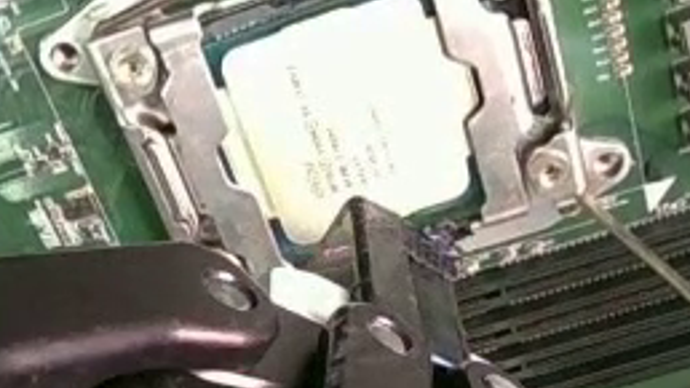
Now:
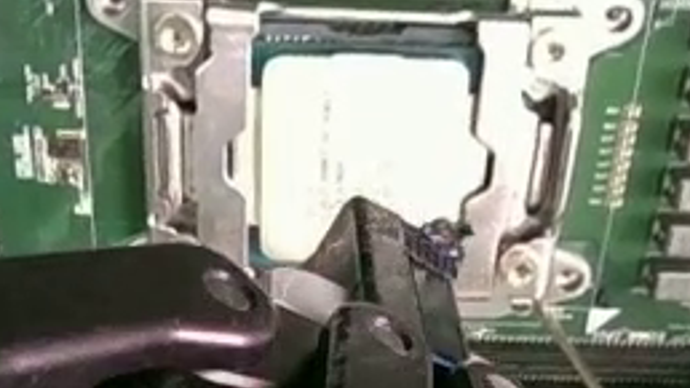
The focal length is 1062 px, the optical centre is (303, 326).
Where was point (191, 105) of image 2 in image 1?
[170, 127]
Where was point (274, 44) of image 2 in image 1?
[224, 40]
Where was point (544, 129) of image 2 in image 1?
[518, 25]
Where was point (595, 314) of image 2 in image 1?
[650, 189]
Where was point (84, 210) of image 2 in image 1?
hidden
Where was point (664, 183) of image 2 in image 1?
[668, 33]
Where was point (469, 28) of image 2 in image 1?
out of view
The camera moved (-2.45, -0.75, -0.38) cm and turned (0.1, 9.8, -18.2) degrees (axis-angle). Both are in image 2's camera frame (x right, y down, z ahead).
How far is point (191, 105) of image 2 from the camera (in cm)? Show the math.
In image 1: (170, 127)
Lens distortion: small
Without the rotation = (170, 127) rotated by (-0.1, -9.8, 18.2) degrees = (55, 61)
Parallax in x = 55 - 191 = -136 px
Pixels from centre = 55 - 303 = -248 px
Depth = (focal length * move right - pixels from centre * move ahead) / parallax = (1062 * (-2.45) - (-248) * (-0.38)) / (-136) = (-2601.9 - 94.24) / (-136) = -2696.14 / (-136) = 19.8 cm
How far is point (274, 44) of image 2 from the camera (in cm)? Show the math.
In image 1: (224, 40)
Lens distortion: small
Without the rotation = (224, 40) rotated by (-0.1, -9.8, 18.2) degrees = (137, -3)
Parallax in x = 137 - 274 = -137 px
Pixels from centre = 137 - 303 = -166 px
Depth = (focal length * move right - pixels from centre * move ahead) / parallax = (1062 * (-2.45) - (-166) * (-0.38)) / (-137) = (-2601.9 - 63.08) / (-137) = -2664.98 / (-137) = 19.5 cm
